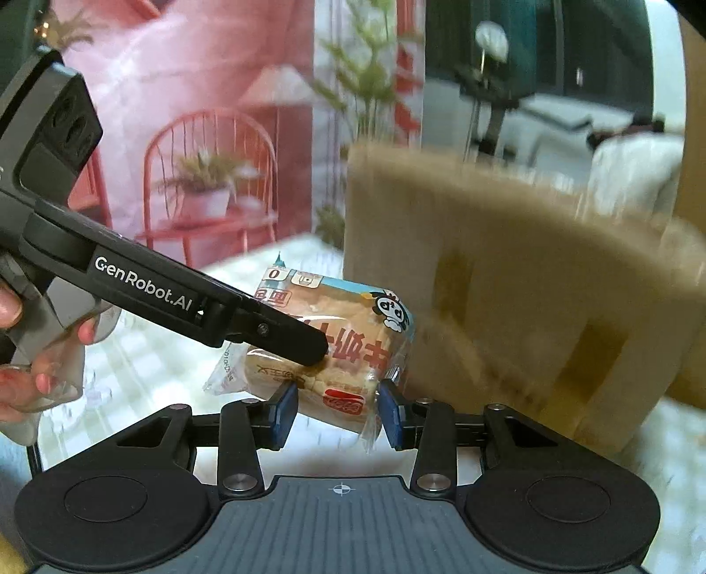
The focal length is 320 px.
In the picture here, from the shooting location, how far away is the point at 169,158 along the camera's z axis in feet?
2.667

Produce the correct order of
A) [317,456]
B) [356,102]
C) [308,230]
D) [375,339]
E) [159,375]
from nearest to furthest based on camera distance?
[375,339]
[317,456]
[159,375]
[356,102]
[308,230]

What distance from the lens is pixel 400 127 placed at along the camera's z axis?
1.019m

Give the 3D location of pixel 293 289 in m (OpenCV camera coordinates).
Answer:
(-0.021, -0.007, 0.159)

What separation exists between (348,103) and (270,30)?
0.353 metres

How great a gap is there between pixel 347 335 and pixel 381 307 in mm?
20

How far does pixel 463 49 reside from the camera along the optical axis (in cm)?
126.9

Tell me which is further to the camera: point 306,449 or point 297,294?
point 306,449

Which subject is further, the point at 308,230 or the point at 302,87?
the point at 308,230

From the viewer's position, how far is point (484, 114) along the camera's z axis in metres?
1.063

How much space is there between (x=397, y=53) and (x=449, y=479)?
1.209 m

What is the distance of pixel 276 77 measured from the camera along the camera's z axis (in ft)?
2.632

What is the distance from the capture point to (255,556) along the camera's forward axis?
0.038m

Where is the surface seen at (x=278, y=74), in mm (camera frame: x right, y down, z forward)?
(-177, -687, 798)

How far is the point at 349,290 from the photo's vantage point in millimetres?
155

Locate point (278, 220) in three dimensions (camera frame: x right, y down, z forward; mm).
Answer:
(-197, -278, 1051)

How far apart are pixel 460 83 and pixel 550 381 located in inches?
55.19

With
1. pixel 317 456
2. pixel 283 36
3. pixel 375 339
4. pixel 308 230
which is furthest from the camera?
pixel 308 230

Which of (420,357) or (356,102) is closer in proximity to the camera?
(420,357)

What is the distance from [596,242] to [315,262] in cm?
53.1

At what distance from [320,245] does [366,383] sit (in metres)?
0.605

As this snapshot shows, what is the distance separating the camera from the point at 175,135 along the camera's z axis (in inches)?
30.86

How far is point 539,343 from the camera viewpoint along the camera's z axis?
18.9 cm
